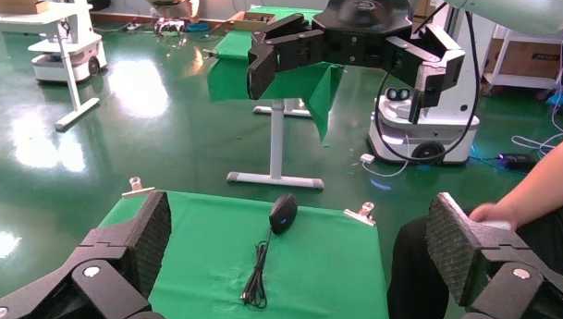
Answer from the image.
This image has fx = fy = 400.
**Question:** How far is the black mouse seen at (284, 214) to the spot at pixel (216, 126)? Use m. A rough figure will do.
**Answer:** 2.0

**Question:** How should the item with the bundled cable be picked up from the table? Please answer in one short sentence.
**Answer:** It should be gripped gently by the sides of its body, taking care not to snag or pull the cable.

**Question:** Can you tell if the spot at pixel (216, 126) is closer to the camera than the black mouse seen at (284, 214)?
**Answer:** No

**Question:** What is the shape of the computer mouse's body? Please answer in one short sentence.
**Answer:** The body of the mouse is a rounded oval.

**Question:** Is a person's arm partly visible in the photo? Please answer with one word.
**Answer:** Yes

